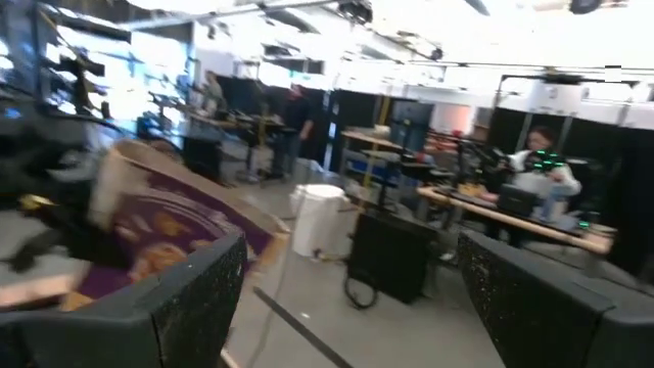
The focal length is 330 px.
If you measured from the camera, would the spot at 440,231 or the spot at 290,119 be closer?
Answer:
The spot at 440,231
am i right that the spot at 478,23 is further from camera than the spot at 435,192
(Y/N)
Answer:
Y
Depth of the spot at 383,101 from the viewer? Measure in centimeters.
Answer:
463 cm
